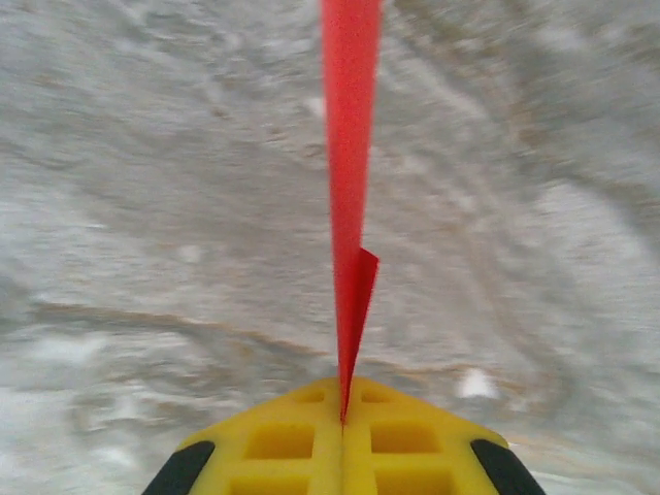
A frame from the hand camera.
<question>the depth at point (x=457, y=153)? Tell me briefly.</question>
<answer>Close to 24.2 centimeters.</answer>
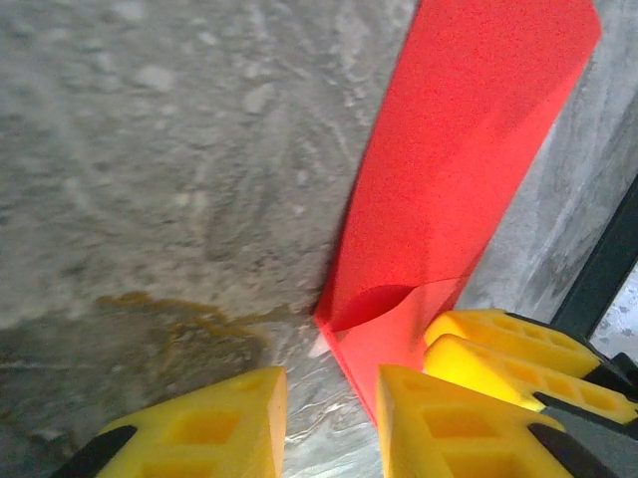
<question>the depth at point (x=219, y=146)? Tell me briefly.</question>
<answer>Close to 5.9 centimeters.</answer>
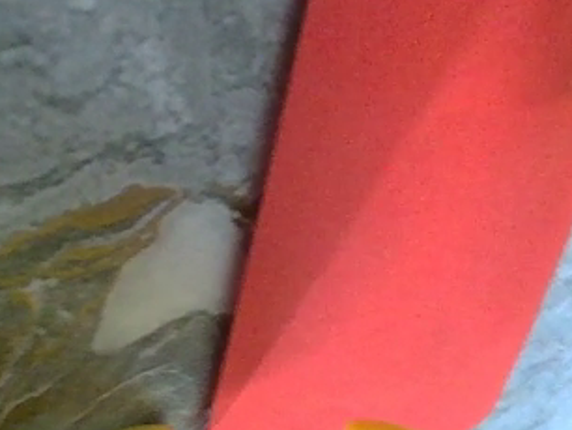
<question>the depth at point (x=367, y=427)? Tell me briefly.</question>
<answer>Close to 8.7 centimeters.</answer>
